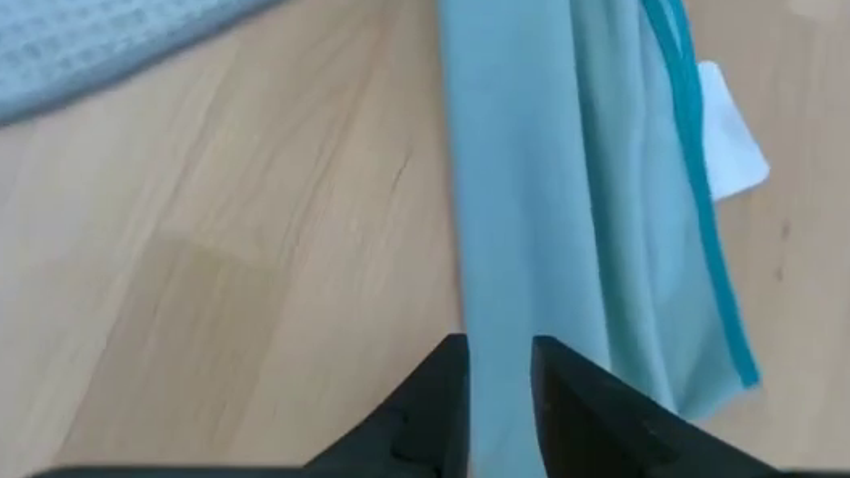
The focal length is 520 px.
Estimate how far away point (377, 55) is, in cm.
18.3
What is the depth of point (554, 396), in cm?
8.7
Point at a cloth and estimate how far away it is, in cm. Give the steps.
Position in the image: (593, 267)
Edge pixels: (461, 266), (718, 248)
Apparent span = √((718 − 461)² + (266 − 248)²) = 258 px
Real span ≈ 9.4 cm
Depth = focal length × real span / apparent span = 520 × 9.4 / 258 = 18.9 cm
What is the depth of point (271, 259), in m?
0.17
